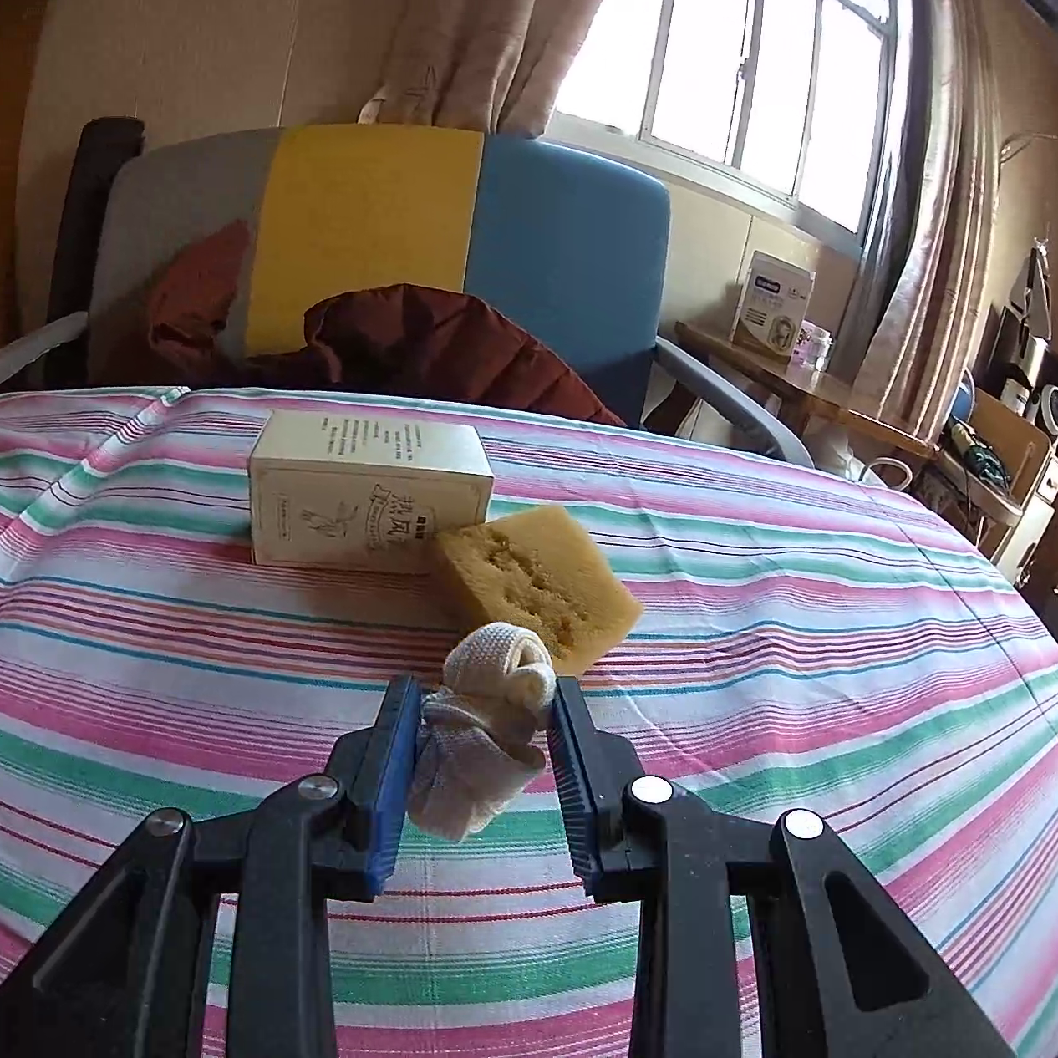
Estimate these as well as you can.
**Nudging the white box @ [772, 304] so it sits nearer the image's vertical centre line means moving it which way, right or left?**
left

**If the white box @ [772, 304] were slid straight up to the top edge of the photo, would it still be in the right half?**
yes

